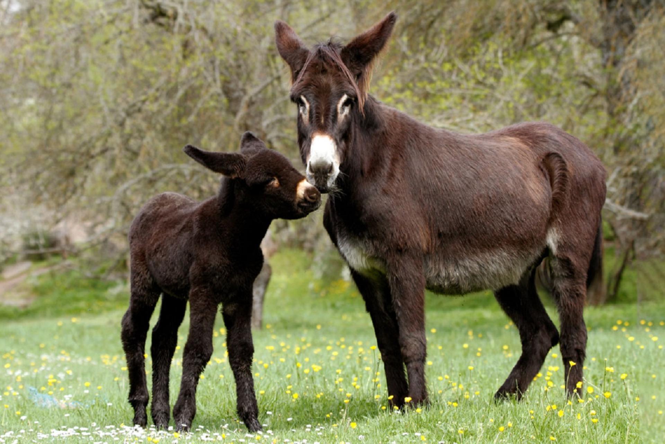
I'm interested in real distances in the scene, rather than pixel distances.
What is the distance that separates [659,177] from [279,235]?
2032 centimetres

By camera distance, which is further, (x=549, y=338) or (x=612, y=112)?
(x=612, y=112)

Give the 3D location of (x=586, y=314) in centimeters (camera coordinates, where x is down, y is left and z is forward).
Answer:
(179, -494, 2941)

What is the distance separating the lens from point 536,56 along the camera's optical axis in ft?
95.1

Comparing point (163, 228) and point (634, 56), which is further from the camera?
point (634, 56)

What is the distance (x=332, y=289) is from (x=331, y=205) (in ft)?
118

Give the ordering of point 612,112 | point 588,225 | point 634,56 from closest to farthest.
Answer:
point 588,225, point 634,56, point 612,112

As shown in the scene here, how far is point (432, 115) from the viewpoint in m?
25.9

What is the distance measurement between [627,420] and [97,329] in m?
25.6

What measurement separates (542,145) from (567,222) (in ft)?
2.84

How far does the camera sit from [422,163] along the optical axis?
10.8 m

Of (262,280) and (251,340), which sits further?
(262,280)

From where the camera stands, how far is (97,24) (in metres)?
26.5

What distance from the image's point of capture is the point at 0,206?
115ft

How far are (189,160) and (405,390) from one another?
18024 millimetres

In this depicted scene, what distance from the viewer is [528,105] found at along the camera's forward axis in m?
27.0

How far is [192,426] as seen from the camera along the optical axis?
10.8 metres

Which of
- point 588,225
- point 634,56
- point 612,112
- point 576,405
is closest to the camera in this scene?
point 576,405

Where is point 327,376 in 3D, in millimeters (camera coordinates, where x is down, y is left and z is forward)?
(1432, 43, 14055)

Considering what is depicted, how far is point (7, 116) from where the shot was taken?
29.5m

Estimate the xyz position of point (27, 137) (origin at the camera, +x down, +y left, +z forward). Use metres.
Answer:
(-1.71, 6.20, 30.81)

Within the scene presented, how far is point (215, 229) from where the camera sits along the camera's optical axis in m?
10.4

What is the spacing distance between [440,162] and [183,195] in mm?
2496
